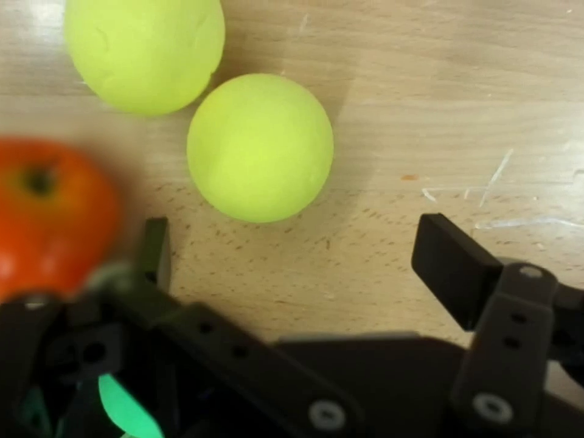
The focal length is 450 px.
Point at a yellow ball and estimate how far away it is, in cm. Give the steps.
Pixel: (144, 43)
Opposite edges: (72, 57), (220, 57)
Size in pixels = 220 − 72 = 148 px
Real size ≈ 5.4 cm
Distance = focal length × real size / size in pixels = 450 × 5.4 / 148 = 16.4 cm
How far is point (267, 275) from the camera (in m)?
0.233
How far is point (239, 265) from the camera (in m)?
0.234
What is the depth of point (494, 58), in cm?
18.3
